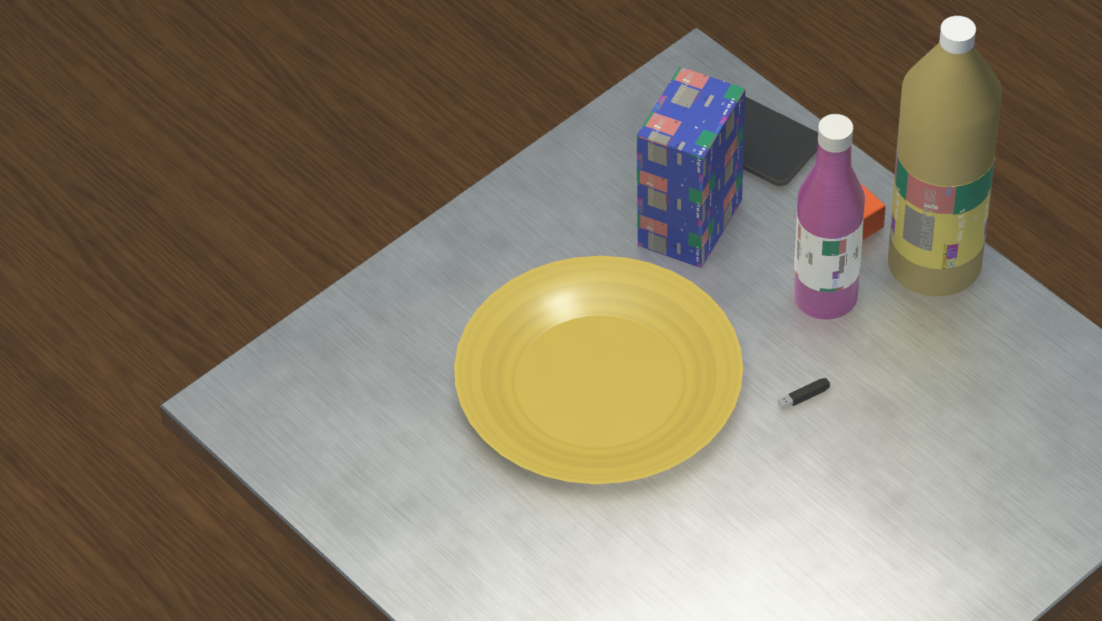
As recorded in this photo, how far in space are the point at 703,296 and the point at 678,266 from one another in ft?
0.208

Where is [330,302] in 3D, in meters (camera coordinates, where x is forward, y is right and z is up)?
(3.074, -0.205, 0.008)

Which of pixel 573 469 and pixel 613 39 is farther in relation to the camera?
pixel 613 39

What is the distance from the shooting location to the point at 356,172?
4.414 m

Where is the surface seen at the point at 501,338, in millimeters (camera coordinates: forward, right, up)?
(3026, -45, -26)

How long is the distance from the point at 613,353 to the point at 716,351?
0.312ft

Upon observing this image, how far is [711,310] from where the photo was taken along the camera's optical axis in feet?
9.933

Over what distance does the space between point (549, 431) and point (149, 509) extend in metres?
1.220

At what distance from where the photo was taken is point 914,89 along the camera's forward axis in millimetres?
2889

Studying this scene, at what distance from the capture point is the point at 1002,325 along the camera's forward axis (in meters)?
3.036

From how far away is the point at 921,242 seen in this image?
300.6 centimetres

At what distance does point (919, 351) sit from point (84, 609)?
4.456 ft

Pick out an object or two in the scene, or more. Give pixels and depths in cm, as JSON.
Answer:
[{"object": "plate", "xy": [598, 369], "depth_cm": 301.0}, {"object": "box", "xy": [690, 166], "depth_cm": 298.3}]

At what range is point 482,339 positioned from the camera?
3.019 metres

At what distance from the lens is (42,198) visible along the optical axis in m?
4.400

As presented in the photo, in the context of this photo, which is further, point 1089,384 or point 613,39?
point 613,39

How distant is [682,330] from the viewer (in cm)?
302.9
